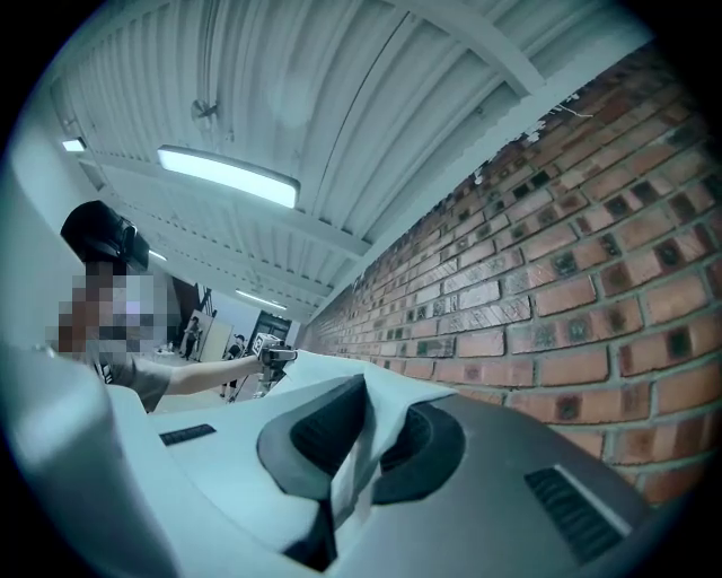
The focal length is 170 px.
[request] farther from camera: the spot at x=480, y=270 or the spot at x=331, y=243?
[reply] spot at x=331, y=243
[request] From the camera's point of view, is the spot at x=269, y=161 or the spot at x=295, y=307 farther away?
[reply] spot at x=295, y=307
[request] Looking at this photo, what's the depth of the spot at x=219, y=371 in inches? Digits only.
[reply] 14.6
